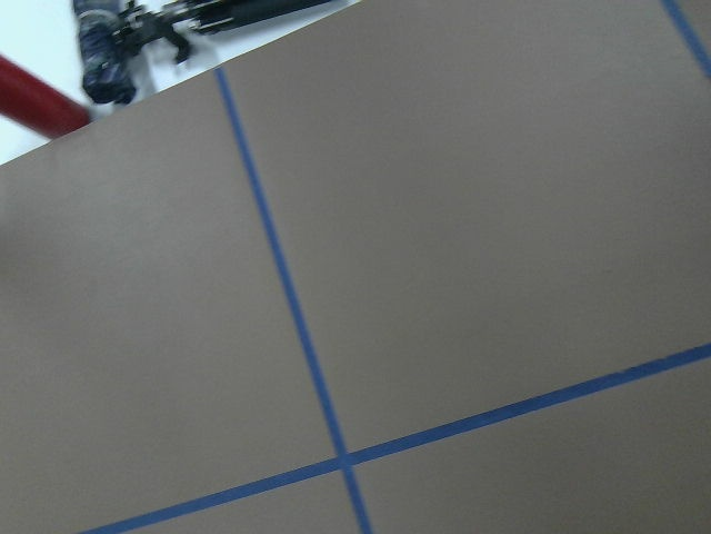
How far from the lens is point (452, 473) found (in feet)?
1.362

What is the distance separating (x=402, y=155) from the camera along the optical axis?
467 millimetres

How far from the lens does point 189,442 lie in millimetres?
468

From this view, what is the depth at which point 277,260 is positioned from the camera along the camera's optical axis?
0.477m

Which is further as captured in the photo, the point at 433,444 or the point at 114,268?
the point at 114,268

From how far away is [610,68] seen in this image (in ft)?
1.434

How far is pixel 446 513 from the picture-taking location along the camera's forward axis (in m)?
0.412

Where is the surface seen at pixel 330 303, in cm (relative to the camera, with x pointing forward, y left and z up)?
(46.0, 2.3, -2.9)

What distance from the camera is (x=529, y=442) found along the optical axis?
0.406 m

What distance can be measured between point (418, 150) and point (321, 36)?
155 mm

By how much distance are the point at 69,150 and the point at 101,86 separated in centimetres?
11.8

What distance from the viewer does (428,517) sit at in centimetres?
41.4

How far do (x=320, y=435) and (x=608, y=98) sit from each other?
1.230ft

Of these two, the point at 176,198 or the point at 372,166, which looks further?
the point at 176,198

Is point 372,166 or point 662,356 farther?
point 372,166

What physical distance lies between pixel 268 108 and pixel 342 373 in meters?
0.263

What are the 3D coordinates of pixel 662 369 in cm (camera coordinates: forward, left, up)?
(39.4, -23.4, -7.6)

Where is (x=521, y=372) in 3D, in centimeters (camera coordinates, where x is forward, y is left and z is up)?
(41.6, -13.3, -8.2)

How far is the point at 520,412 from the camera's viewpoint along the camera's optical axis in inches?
16.19

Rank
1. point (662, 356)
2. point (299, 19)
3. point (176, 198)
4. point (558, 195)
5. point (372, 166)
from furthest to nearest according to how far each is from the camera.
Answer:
point (299, 19) → point (176, 198) → point (372, 166) → point (558, 195) → point (662, 356)

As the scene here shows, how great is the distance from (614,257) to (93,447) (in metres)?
0.495

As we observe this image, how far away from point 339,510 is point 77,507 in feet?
0.834

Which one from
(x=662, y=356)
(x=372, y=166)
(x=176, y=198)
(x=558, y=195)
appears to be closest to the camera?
(x=662, y=356)
